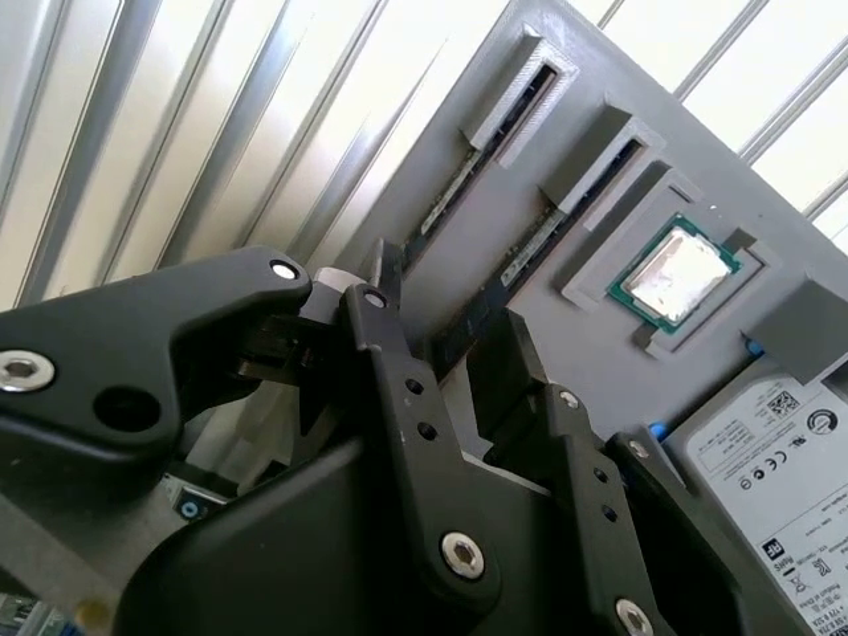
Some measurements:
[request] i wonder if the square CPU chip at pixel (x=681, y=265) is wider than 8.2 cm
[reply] no
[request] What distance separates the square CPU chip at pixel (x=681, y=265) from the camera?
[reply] Roughly 193 mm from the viewpoint.
